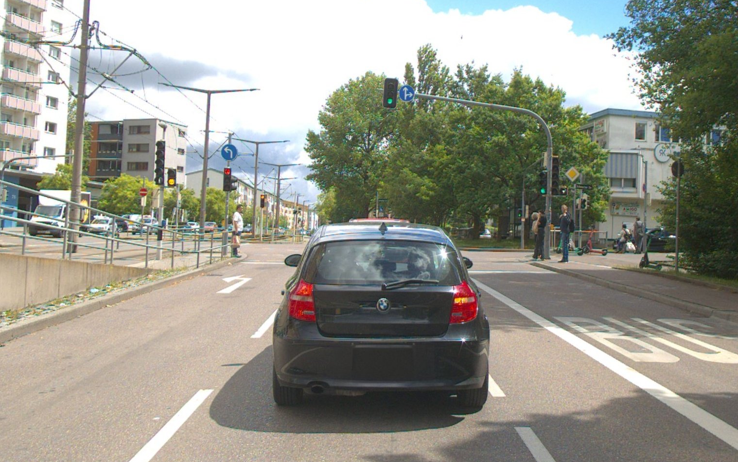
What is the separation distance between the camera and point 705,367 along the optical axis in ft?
26.5

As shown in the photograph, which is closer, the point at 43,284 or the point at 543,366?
the point at 543,366

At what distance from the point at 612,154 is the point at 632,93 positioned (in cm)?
3925

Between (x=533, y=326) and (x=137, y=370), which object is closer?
(x=137, y=370)

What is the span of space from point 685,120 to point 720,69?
1.71 m

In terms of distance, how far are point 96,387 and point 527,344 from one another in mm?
4948

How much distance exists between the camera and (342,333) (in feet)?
18.3

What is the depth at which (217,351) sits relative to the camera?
883 centimetres

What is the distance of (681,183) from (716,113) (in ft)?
26.6

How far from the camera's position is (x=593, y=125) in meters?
64.3

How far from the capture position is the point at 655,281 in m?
18.4

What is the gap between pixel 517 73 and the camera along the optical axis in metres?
70.1

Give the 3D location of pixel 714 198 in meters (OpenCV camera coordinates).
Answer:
(8.84, -0.79, 19.77)

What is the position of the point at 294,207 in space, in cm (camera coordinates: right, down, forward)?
(-621, -192, 6599)

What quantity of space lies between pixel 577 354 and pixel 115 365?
4968 mm

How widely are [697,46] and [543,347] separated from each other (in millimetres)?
9551

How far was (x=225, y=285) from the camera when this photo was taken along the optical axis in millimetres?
17020

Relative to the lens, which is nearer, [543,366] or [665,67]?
[543,366]

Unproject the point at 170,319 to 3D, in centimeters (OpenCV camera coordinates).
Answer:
(-282, 120, 1132)

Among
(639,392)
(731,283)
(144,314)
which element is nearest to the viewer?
(639,392)

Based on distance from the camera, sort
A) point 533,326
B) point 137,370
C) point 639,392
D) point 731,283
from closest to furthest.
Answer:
point 639,392
point 137,370
point 533,326
point 731,283

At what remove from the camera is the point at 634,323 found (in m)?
11.5

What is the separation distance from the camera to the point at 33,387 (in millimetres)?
6893
